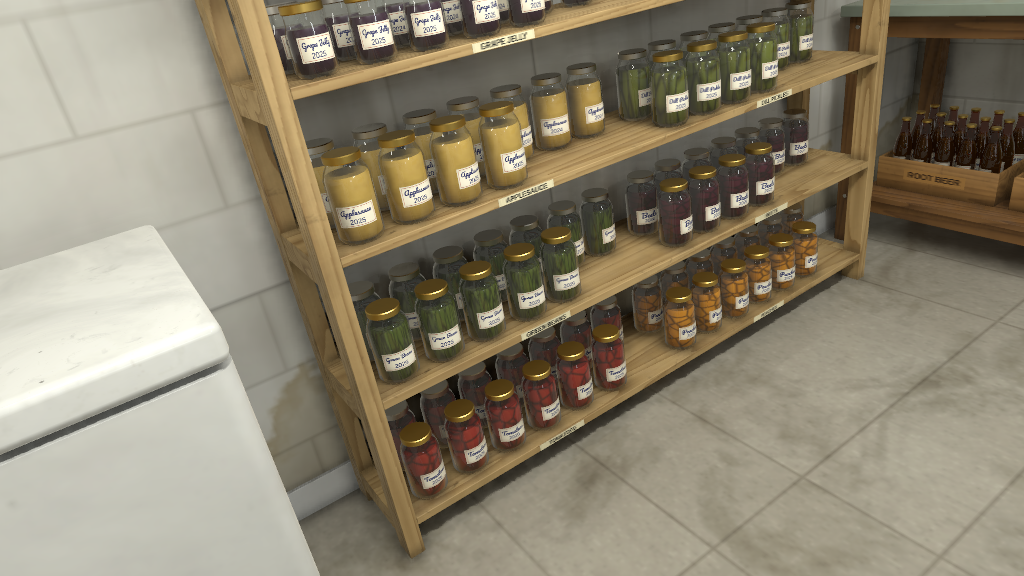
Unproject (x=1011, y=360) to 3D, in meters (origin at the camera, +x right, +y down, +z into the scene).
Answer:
(1.341, 0.195, 1.815)

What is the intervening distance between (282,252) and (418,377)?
388mm

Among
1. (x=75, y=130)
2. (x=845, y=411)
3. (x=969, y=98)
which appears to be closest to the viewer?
(x=75, y=130)

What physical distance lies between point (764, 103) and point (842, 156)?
0.611m

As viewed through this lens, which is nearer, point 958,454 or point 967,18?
point 958,454

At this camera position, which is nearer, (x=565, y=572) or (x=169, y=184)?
(x=169, y=184)

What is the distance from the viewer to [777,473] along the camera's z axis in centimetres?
158.6

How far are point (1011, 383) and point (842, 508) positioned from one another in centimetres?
66.7

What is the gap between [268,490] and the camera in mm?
911

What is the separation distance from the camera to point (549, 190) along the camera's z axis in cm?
182.8

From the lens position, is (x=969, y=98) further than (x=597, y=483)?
Yes

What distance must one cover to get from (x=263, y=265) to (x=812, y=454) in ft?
4.404

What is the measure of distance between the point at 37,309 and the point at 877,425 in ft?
5.750

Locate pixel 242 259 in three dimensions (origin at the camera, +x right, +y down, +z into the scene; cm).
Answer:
(-56.6, -6.0, 142.0)

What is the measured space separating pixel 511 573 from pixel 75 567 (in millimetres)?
878

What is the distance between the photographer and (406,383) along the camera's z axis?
4.584 feet

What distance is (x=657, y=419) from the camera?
181.9cm

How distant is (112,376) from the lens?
75.1 centimetres

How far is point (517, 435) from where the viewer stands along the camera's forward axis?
162.5 centimetres

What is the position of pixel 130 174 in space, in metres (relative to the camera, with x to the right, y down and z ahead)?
(-0.709, -0.211, 1.257)

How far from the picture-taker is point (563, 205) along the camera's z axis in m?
1.703

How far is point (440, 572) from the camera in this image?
1.480m

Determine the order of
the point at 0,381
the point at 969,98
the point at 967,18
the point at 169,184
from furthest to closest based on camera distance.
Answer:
the point at 969,98
the point at 967,18
the point at 169,184
the point at 0,381
